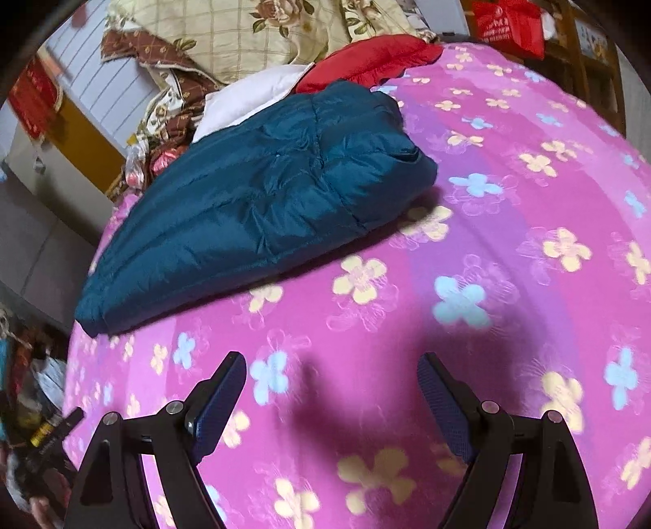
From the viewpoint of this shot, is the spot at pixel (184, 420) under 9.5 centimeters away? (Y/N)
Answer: Y
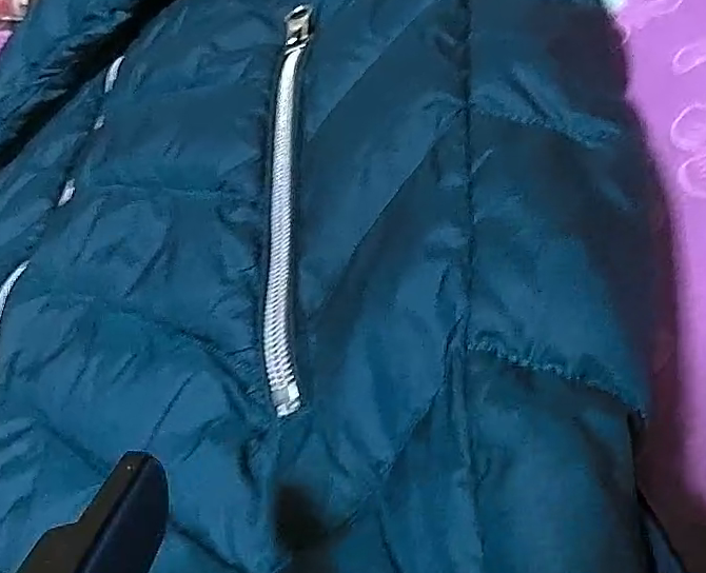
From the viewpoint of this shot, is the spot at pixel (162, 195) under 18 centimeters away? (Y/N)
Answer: N
